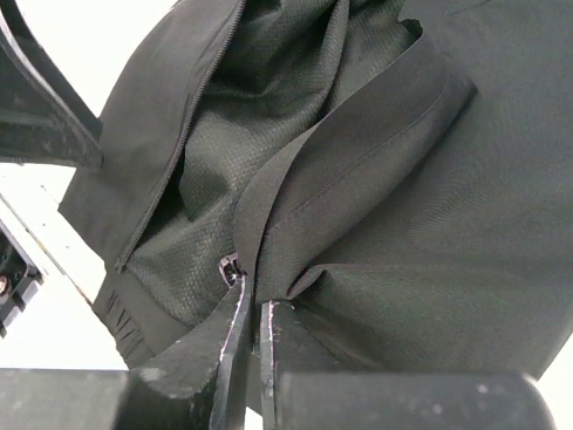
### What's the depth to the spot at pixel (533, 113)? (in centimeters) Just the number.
22

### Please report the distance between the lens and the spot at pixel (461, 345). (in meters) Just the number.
0.20

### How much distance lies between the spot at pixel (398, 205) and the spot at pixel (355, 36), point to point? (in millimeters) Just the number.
117

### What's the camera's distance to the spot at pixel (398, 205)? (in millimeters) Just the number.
224

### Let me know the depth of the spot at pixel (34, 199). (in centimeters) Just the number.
49

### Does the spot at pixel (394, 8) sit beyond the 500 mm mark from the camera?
no

